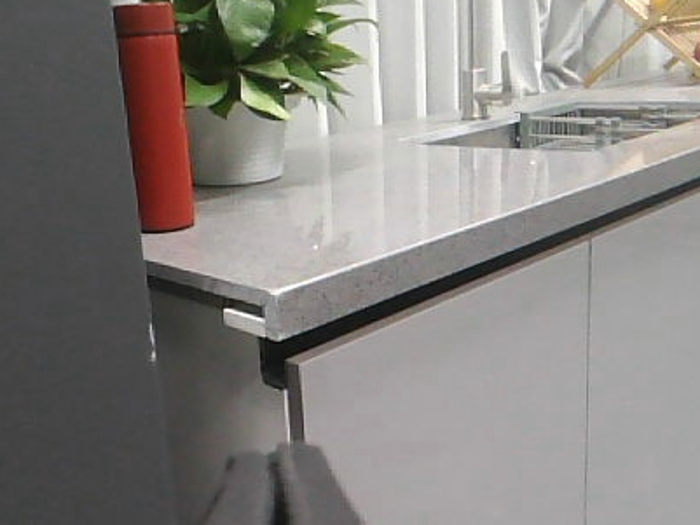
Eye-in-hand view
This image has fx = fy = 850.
3D distance between the potted plant @ (238, 44) and point (39, 440):
66 centimetres
the red bottle @ (152, 114)/the potted plant @ (238, 44) closer to camera:
the red bottle
point (473, 353) camera range:
91 centimetres
depth at point (484, 368):
93 centimetres
point (39, 440) distance from lens:
49 centimetres
which nearer point (234, 426) vs point (606, 358):
point (234, 426)
farther one between point (545, 13) and point (77, 459):
point (545, 13)
point-to-point distance point (545, 13)–the red bottle @ (152, 114):
160 centimetres
